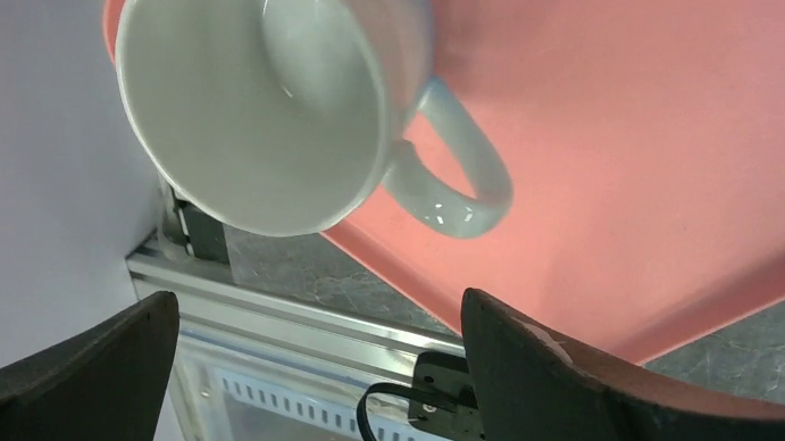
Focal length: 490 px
How far must the fingertips go to be at the pink tray at x=618, y=65? Use cm. Roughly is fine. Digits only.
14
aim check on the white mug at x=274, y=52, tolerance 1.1 cm
Write 1 for yes and 0 for no.
0
gripper pushed 23 cm where it points... still short of the white mug at x=274, y=52? Write 1 for yes and 0 for no.
0
